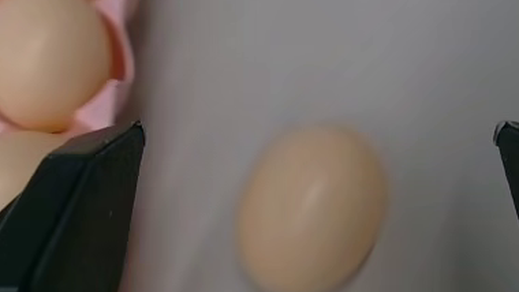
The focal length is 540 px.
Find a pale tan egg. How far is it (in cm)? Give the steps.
Position in the image: (314, 202)
Edges: (246, 186), (376, 237)
Size in pixels = sqrt((376 - 246)^2 + (237 - 186)^2) = 140 px
Physical size: about 3.5 cm
Distance from the camera = focal length * physical size / size in pixels = 540 * 3.5 / 140 = 13.5 cm
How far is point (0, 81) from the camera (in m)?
0.154
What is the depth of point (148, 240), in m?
0.166
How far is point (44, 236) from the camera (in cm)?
6.3
